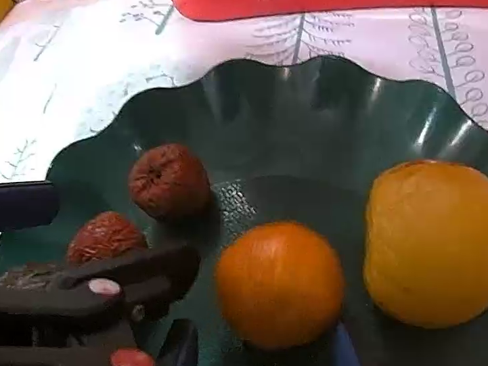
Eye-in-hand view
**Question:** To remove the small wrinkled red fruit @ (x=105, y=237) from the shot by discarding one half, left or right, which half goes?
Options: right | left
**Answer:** left

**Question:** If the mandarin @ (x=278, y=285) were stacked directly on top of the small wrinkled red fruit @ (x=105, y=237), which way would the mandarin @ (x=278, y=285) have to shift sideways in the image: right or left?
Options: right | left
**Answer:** left

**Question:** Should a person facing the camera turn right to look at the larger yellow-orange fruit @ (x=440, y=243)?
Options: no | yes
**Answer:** no

